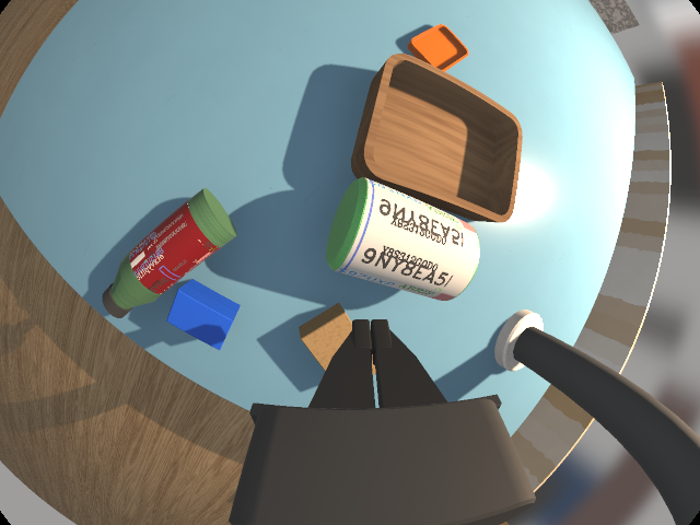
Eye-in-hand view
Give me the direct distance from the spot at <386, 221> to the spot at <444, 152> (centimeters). 13.7
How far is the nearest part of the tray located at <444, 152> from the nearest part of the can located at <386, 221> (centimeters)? 0.4
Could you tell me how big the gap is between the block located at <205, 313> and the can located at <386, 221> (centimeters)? 8.6
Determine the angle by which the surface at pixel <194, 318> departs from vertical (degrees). 90
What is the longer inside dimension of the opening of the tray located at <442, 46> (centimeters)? 6.5
